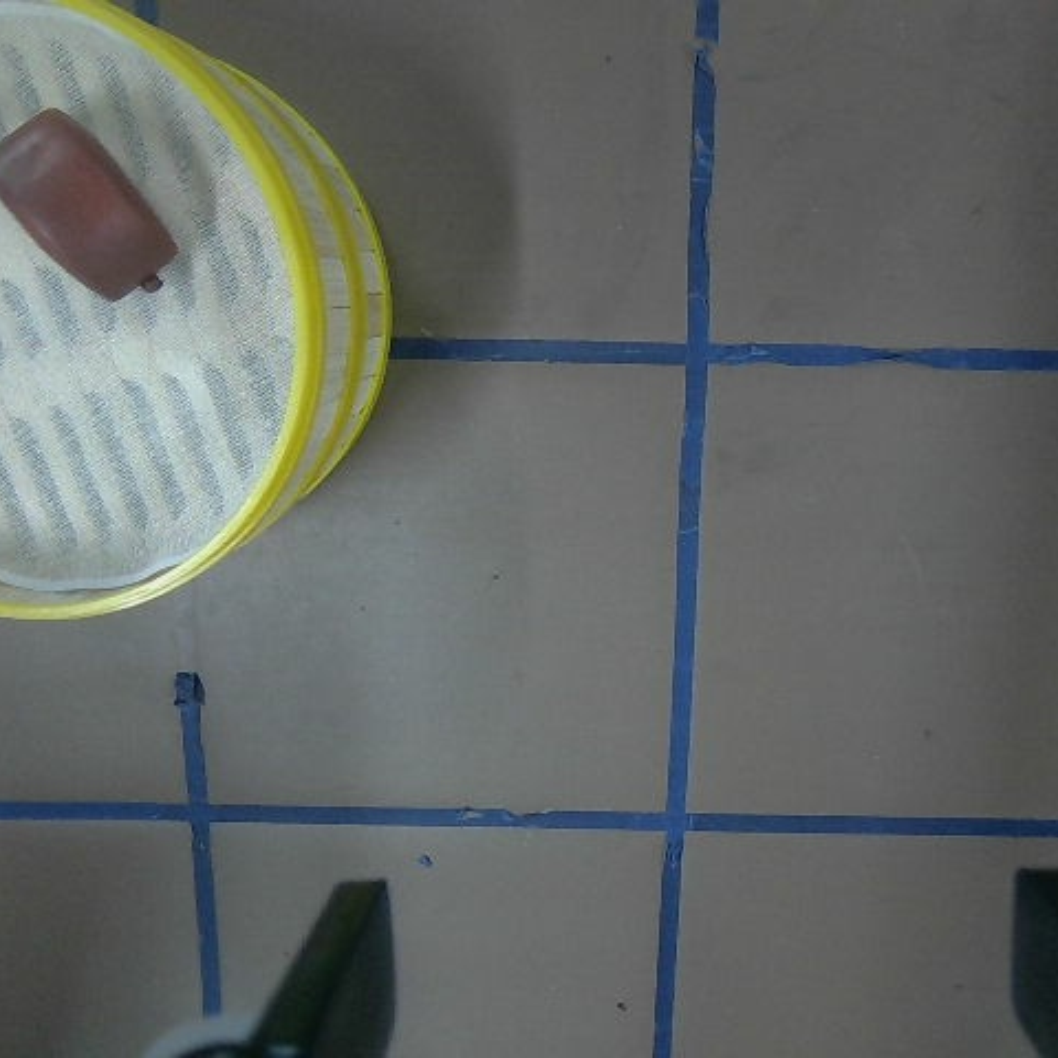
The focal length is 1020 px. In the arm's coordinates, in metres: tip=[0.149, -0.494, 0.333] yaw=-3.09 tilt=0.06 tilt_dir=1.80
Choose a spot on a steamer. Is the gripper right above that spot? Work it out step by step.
Steamer: at (333, 331)
Spot straight below the gripper: (642, 540)
Error right in the picture ≈ -0.113 m
Error up in the picture ≈ 0.098 m
Picture right, in the arm's axes = (cos(yaw), sin(yaw)) = (cos(-3.09), sin(-3.09)) = (-0.999, -0.052)
Picture up, in the arm's axes = (-sin(yaw), cos(yaw)) = (0.052, -0.999)
Move = error right × picture right + error up × picture up = -0.113 × (-0.999, -0.052) + 0.098 × (0.052, -0.999) = (0.118, -0.092) m
New position = tip + move = (0.149, -0.494) + (0.118, -0.092) = (0.267, -0.586) m
Length of the move = √(0.118² + (-0.092)²) = 0.150 m
Lined up (within 0.02 m)? 0.150 ≥ 0.02, so no
